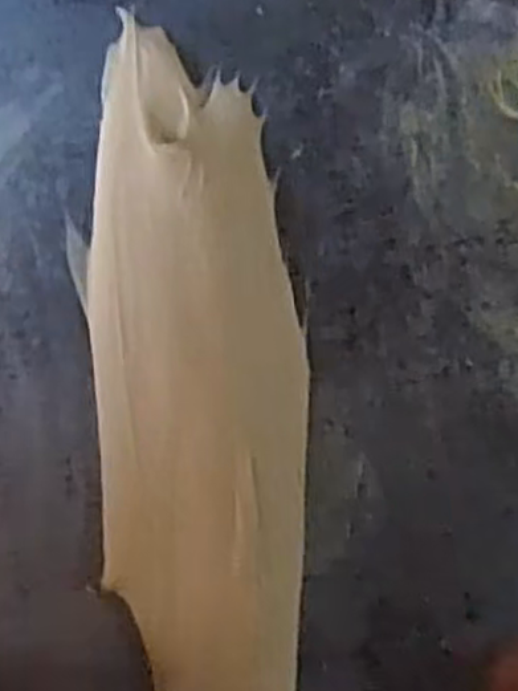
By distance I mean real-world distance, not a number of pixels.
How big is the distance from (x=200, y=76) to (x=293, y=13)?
6.3 cm

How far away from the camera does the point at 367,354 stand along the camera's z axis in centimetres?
47.2

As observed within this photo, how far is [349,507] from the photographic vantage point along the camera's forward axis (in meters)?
0.464

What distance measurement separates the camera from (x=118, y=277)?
461 millimetres

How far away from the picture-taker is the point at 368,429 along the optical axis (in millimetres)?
468

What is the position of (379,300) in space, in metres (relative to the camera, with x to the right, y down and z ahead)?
(0.060, -0.023, 0.477)

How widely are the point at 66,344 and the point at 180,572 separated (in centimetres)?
12.0

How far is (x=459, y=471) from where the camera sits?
0.463 meters

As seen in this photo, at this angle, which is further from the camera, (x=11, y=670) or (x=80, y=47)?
(x=80, y=47)

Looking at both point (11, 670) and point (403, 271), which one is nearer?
point (11, 670)

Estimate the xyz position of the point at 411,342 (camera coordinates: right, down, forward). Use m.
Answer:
(0.075, -0.002, 0.474)

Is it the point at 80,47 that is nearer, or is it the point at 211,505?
the point at 211,505

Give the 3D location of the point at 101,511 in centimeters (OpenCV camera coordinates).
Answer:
(-7.4, 7.7, 45.5)

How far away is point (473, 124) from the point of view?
0.492m

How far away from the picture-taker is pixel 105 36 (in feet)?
1.600

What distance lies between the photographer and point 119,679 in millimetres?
448

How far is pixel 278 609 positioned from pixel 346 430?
0.088 metres

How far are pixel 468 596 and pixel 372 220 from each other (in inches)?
7.20

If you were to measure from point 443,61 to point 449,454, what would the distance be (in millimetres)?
204

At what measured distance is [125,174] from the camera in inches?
18.48

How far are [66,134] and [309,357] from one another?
0.167 metres
